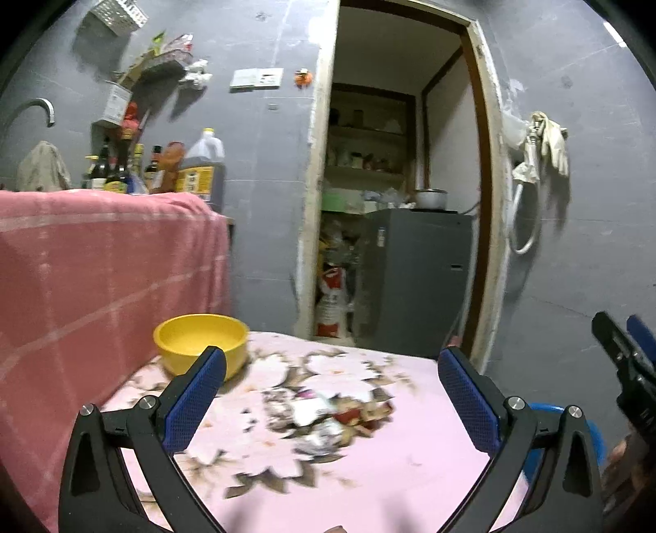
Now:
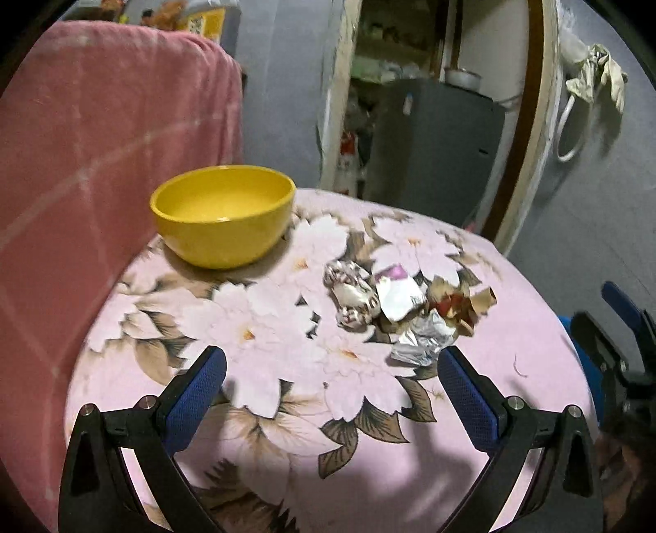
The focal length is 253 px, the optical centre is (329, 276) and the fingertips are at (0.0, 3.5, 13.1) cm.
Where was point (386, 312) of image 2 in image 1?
[297, 420]
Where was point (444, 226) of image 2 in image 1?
[378, 355]
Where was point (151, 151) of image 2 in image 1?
[156, 296]
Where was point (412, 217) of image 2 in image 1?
[347, 351]
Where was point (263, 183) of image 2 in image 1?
[231, 330]
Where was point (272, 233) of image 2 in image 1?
[233, 365]
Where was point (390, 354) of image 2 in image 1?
[296, 446]
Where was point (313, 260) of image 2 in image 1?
[258, 386]
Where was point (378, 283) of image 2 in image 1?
[295, 402]
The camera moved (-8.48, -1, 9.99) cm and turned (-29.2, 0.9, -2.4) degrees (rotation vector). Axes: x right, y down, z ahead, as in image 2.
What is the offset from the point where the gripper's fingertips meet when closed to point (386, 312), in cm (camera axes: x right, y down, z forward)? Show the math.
Match in image 1: (297, 420)
Lens distortion: too large to triangulate
Depth ≈ 18.3 cm
Right of the camera ≈ 4.3 cm
Down from the camera ≈ 2.7 cm
From the fingertips = (right, down, depth) - fingertips = (4.3, 2.7, 18.3) - (0.0, 3.5, 13.1) = (4.3, -0.8, 5.2) cm
Between the fingers? no
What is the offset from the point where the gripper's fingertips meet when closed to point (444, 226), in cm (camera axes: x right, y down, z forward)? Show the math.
Match in image 1: (378, 355)
Lens distortion: too large to triangulate
Depth ≈ 31.6 cm
Right of the camera ≈ 15.7 cm
Down from the camera ≈ -6.9 cm
From the fingertips = (right, down, depth) - fingertips = (15.7, -6.9, 31.6) - (0.0, 3.5, 13.1) = (15.7, -10.4, 18.5) cm
Between the fingers? no
